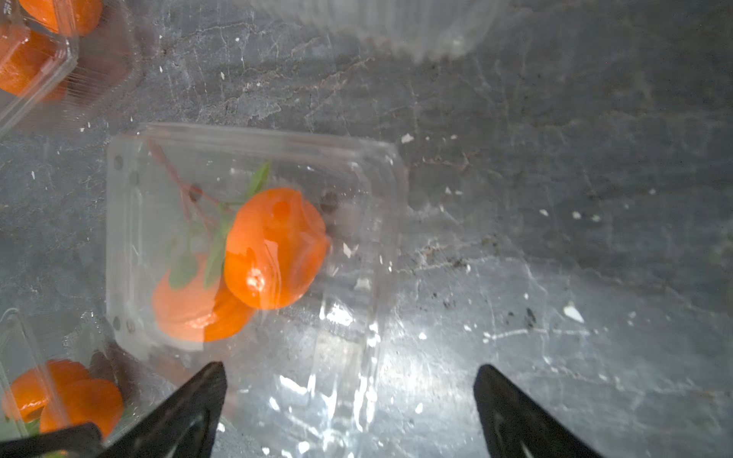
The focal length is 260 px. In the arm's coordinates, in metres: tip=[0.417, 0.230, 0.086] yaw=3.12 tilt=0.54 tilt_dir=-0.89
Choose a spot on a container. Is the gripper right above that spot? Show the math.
Container: pixel (301, 357)
Spot straight below the gripper: (396, 309)
Offset right in the image ≈ -0.071 m
Offset up in the image ≈ -0.044 m
Image right, in the arm's axes = (cos(yaw), sin(yaw)) = (cos(3.12), sin(3.12)) = (-1.000, 0.022)
Image up, in the arm's axes = (-sin(yaw), cos(yaw)) = (-0.022, -1.000)
Move = offset right × image right + offset up × image up = -0.071 × (-1.000, 0.022) + (-0.044) × (-0.022, -1.000) = (0.072, 0.042) m
Target = tip + move = (0.417, 0.230) + (0.072, 0.042) = (0.489, 0.272) m
Length of the move = √(0.072² + 0.042²) = 0.083 m
Lined up (within 0.02 m)? 0.083 ≥ 0.02, so no
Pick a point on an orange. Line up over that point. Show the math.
Orange: pixel (278, 244)
Spot straight below the gripper: (396, 309)
Offset right in the image ≈ -0.049 m
Offset up in the image ≈ 0.042 m
Image right, in the arm's axes = (cos(yaw), sin(yaw)) = (cos(3.12), sin(3.12)) = (-1.000, 0.022)
Image up, in the arm's axes = (-sin(yaw), cos(yaw)) = (-0.022, -1.000)
Move = offset right × image right + offset up × image up = -0.049 × (-1.000, 0.022) + 0.042 × (-0.022, -1.000) = (0.048, -0.043) m
Target = tip + move = (0.417, 0.230) + (0.048, -0.043) = (0.465, 0.187) m
Length of the move = √(0.048² + (-0.043)²) = 0.064 m
Lined up before moving (within 0.02 m)? 0.064 ≥ 0.02, so no
